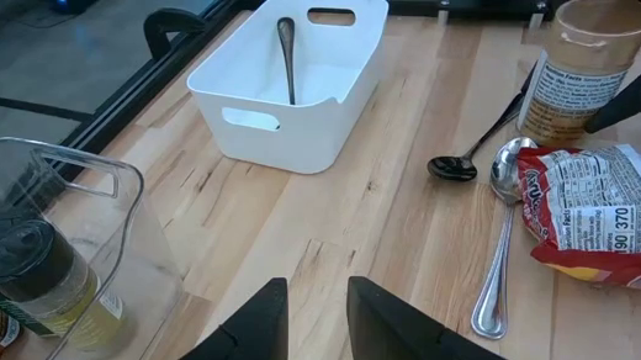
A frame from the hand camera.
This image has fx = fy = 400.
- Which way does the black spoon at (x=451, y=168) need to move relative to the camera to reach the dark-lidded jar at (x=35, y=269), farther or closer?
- Closer
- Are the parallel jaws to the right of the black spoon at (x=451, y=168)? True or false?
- False
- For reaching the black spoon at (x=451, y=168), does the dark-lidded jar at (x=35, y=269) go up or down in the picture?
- Up
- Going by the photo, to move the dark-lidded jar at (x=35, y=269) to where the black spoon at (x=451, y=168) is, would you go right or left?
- Right
